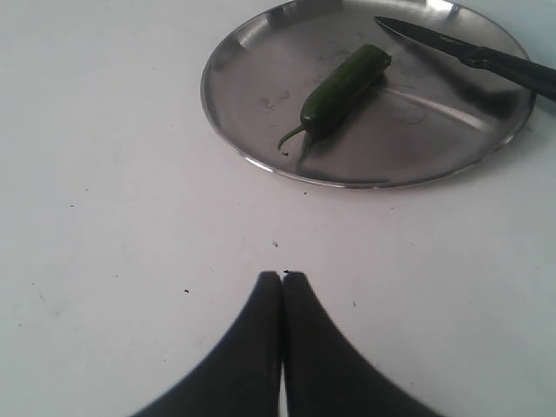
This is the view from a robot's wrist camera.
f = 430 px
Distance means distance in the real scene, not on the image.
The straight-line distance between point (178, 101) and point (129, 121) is forty-six millimetres.
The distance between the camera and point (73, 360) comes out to two hundred twenty-seven millimetres.
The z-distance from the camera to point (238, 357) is seventy-six millimetres.
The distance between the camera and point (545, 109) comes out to three hundred thirty millimetres.
